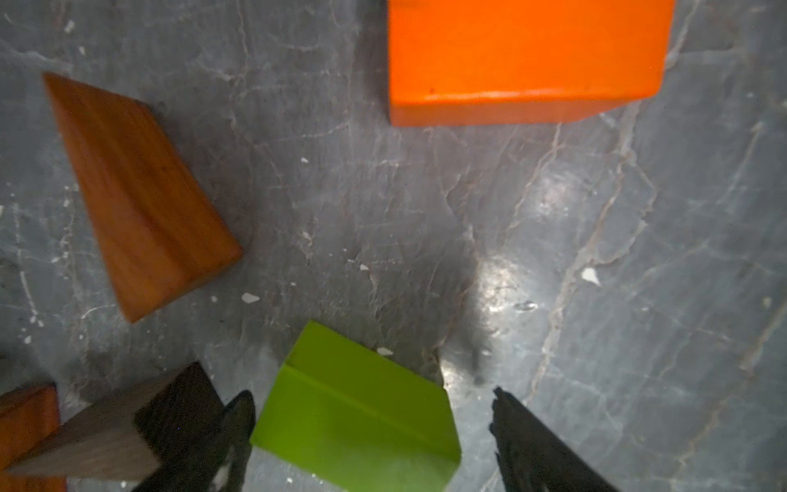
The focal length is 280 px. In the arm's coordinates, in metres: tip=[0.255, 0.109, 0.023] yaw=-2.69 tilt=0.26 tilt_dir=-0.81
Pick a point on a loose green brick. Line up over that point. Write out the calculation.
Loose green brick: at (353, 421)
Where the gripper would land: (381, 403)
Gap right in the picture ≈ -0.007 m
Gap up in the picture ≈ 0.003 m
Picture right, in the arm's axes = (cos(yaw), sin(yaw)) = (cos(-2.69), sin(-2.69)) = (-0.900, -0.436)
Picture up, in the arm's axes = (-sin(yaw), cos(yaw)) = (0.436, -0.900)
Move = gap right × picture right + gap up × picture up = -0.007 × (-0.900, -0.436) + 0.003 × (0.436, -0.900) = (0.008, 0.000) m
Target = tip + move = (0.255, 0.109) + (0.008, 0.000) = (0.263, 0.109) m
Distance to move = √(0.008² + 0.000²) = 0.008 m
Already lined up (within 0.02 m)? 0.008 < 0.02, so yes
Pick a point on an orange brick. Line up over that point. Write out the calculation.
Orange brick: at (523, 60)
Where the gripper would land: (381, 403)
Gap right in the picture ≈ 0.033 m
Gap up in the picture ≈ 0.096 m
Picture right, in the arm's axes = (cos(yaw), sin(yaw)) = (cos(-2.69), sin(-2.69)) = (-0.900, -0.436)
Picture up, in the arm's axes = (-sin(yaw), cos(yaw)) = (0.436, -0.900)
Move = gap right × picture right + gap up × picture up = 0.033 × (-0.900, -0.436) + 0.096 × (0.436, -0.900) = (0.012, -0.101) m
Target = tip + move = (0.255, 0.109) + (0.012, -0.101) = (0.267, 0.008) m
Distance to move = √(0.012² + (-0.101)²) = 0.102 m
Already lined up (within 0.02 m)? 0.102 ≥ 0.02, so no
